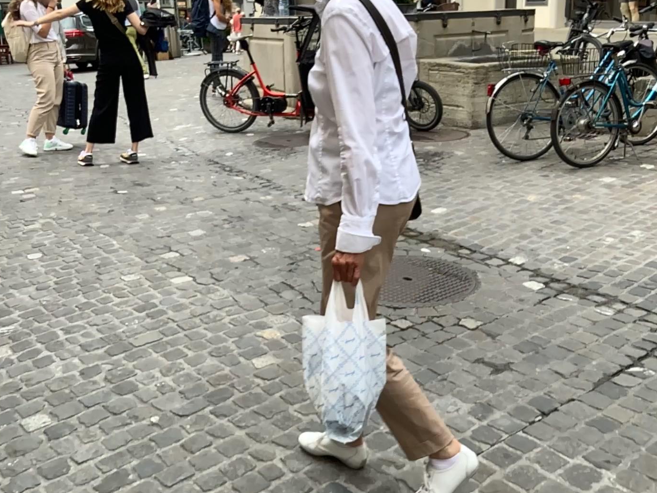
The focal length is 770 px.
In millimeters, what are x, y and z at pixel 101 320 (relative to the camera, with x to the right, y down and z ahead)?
(-1009, 330, 3445)

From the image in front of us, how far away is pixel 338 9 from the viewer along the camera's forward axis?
5.64 feet

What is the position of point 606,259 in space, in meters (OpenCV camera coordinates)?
(1.46, 0.07, 3.99)

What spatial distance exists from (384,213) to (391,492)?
830 mm

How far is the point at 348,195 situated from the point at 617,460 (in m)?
1.22

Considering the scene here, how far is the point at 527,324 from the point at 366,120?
6.01 ft

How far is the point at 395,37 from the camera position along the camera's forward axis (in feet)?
5.88

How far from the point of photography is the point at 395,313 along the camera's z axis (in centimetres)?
341

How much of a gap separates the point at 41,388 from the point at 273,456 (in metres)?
1.04

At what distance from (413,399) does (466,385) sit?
871 mm

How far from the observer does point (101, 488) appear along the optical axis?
229 cm

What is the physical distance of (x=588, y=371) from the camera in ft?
9.39

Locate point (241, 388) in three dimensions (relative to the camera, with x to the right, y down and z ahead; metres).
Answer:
(-0.32, 0.52, 2.80)

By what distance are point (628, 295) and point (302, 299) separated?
1.53 m

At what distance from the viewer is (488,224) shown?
15.2 feet

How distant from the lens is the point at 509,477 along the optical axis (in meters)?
2.22

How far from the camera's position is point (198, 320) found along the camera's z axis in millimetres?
3401

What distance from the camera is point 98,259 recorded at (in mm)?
4266
